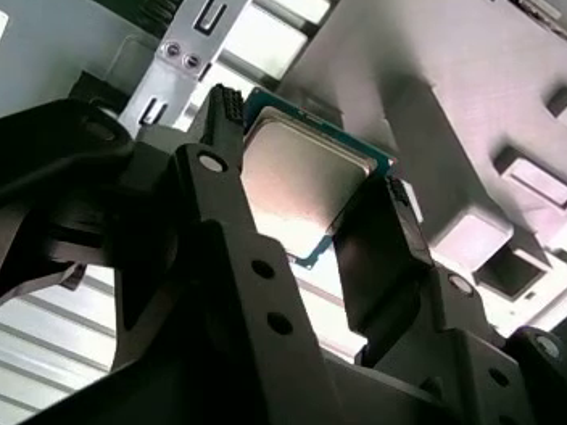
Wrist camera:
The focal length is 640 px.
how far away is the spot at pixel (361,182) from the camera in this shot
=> roughly 14.5 cm
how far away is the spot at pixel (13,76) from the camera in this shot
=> roughly 20.8 cm
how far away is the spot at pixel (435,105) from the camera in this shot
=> roughly 35.2 cm
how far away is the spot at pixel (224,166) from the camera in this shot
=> roughly 11.5 cm
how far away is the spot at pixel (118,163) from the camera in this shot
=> roughly 10.9 cm
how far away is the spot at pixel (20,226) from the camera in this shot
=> roughly 9.5 cm
